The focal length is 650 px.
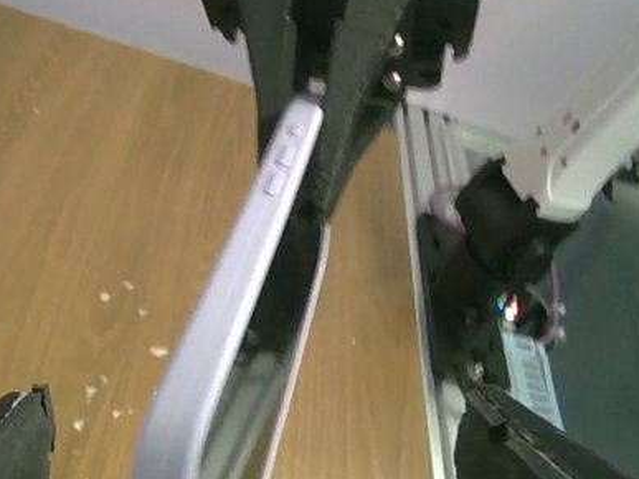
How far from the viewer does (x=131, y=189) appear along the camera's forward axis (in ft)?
1.890

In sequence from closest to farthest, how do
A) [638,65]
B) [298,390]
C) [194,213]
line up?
[638,65] → [298,390] → [194,213]

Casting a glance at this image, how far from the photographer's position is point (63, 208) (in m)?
0.531

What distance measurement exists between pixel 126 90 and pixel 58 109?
0.084 meters

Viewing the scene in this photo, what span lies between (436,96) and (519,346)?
358 mm

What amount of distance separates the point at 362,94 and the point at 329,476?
34.3 cm

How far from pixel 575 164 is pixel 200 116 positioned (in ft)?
1.226

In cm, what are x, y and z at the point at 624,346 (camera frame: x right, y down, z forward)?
(30.3, 10.5, 69.0)

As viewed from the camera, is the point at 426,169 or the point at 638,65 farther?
the point at 426,169

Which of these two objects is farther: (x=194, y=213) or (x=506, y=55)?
(x=506, y=55)

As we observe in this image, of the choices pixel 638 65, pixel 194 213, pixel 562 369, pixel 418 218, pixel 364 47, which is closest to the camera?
pixel 364 47

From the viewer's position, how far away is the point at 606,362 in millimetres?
662

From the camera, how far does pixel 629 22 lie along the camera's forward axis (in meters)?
0.762

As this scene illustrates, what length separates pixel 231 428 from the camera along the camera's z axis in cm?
13.8

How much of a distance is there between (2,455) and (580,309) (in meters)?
0.694

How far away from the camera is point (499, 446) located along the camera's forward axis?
86 mm

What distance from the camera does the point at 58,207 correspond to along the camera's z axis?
1.738ft

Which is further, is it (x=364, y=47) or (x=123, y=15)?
(x=123, y=15)

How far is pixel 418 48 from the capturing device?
0.802ft

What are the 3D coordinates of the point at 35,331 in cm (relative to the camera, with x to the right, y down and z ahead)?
(-20.4, 6.6, 45.1)

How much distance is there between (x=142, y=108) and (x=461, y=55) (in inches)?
18.81

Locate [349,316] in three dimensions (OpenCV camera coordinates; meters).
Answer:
(0.025, 0.066, 0.577)

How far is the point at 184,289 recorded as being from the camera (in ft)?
1.727
